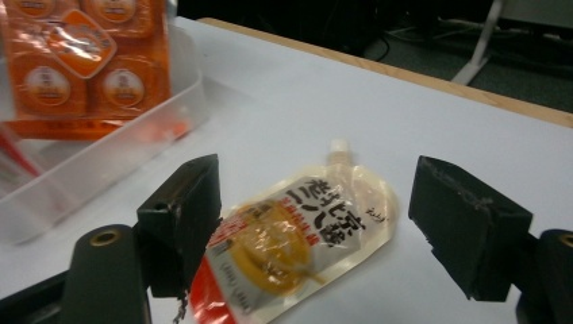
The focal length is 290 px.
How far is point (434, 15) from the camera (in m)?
1.452
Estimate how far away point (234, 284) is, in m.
0.183
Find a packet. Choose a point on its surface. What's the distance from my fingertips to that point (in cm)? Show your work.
Where the fingertips would meet: pixel (309, 178), depth ≈ 11.2 cm
Packet: pixel (291, 239), depth ≈ 20.0 cm
Ahead = object depth − fingertip depth = 20.0 − 11.2 = 8.8 cm
Right of the fingertips ≈ -0.5 cm
Down from the fingertips ≈ 4.7 cm
Distance = √(ahead² + right² + down²) = √(8.8² + (-0.5)² + 4.7²) = 10.0 cm
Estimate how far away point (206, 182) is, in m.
0.088
